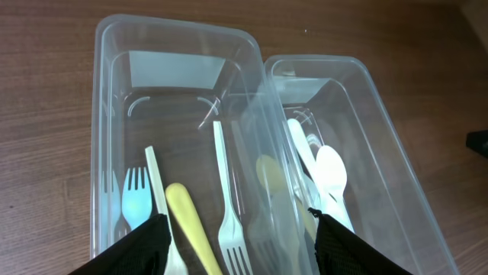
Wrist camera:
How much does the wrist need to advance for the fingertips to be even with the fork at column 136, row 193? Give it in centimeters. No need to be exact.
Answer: 12 cm.
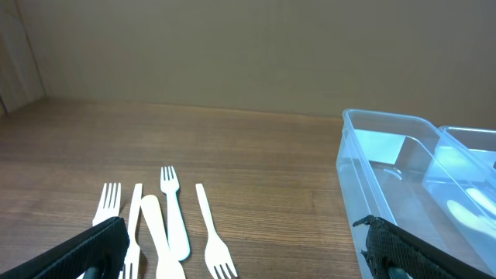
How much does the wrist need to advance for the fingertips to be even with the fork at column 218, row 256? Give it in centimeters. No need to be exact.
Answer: 12 cm.
